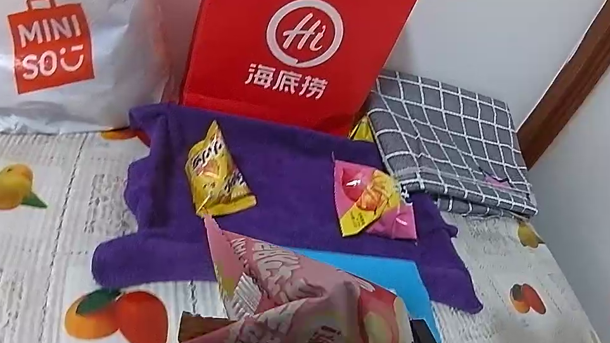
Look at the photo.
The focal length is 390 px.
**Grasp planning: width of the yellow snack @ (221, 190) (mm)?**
About 47 millimetres

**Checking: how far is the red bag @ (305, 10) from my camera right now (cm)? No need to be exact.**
About 36 centimetres

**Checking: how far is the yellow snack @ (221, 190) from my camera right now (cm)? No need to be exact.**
About 36 centimetres

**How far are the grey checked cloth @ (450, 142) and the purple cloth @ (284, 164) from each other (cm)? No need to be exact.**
About 28 centimetres

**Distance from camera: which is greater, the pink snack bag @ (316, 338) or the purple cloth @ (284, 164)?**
The purple cloth

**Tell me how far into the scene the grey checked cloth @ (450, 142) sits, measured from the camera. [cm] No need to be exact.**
About 57 centimetres

